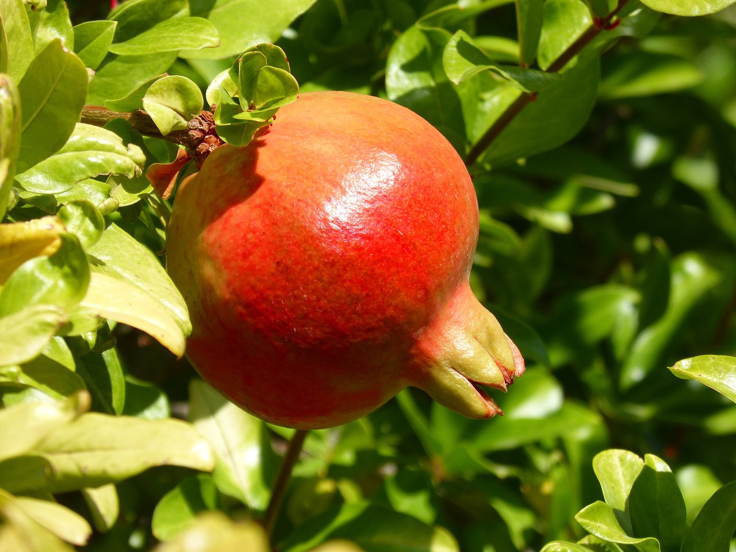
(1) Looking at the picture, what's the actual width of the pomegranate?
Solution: 0.084 meters
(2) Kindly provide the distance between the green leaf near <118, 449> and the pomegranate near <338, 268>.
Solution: 0.067 meters
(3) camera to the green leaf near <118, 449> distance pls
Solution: 0.250 meters
